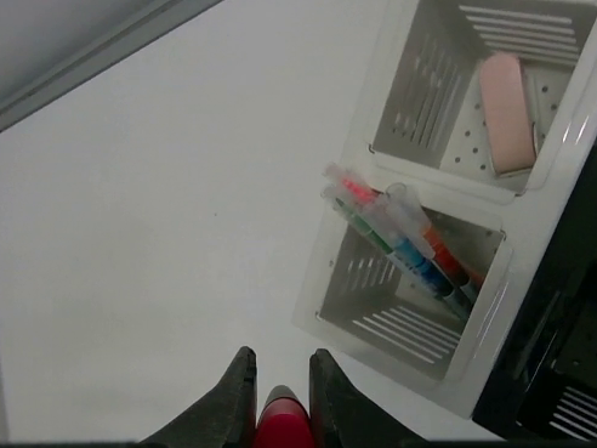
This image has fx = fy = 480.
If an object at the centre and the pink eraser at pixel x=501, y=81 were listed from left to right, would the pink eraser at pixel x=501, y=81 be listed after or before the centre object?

after

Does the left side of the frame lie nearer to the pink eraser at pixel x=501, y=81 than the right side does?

no

